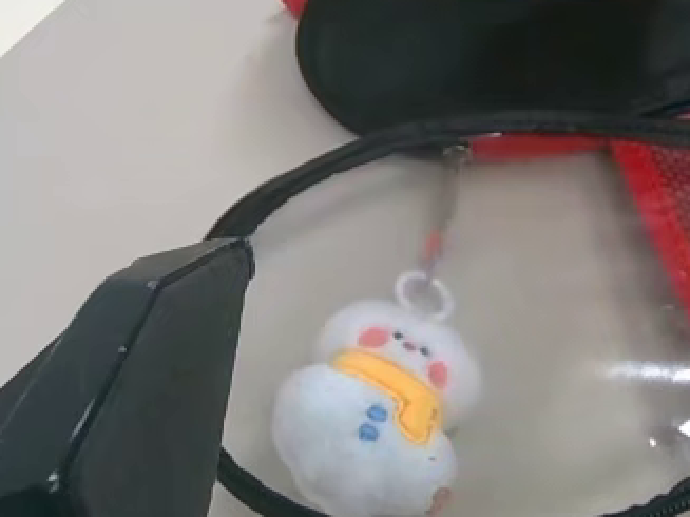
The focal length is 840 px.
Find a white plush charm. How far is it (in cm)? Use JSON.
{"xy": [363, 418], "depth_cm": 20.5}
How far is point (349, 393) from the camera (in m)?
0.209
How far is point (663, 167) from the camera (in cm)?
28.2
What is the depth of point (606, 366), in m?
0.246
